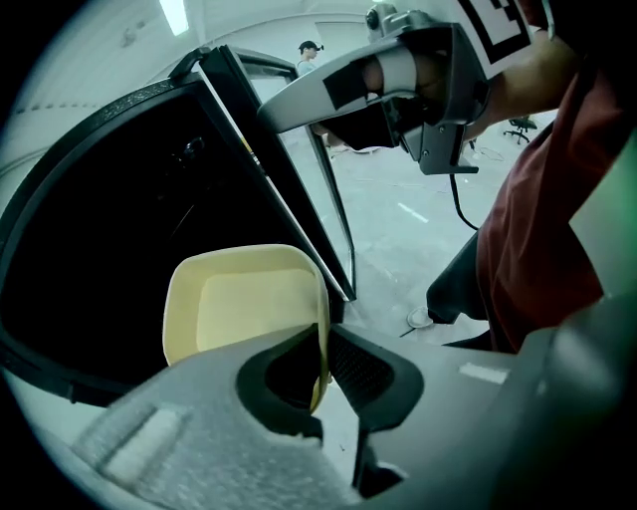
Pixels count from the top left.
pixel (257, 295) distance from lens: 5.6 in
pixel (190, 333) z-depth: 5.2 in
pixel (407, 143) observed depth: 3.7 in
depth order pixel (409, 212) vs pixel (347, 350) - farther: pixel (409, 212)
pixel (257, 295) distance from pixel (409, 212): 51.8 in
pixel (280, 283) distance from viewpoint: 5.6 in
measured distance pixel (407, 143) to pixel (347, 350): 6.1 in
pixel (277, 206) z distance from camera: 11.5 in
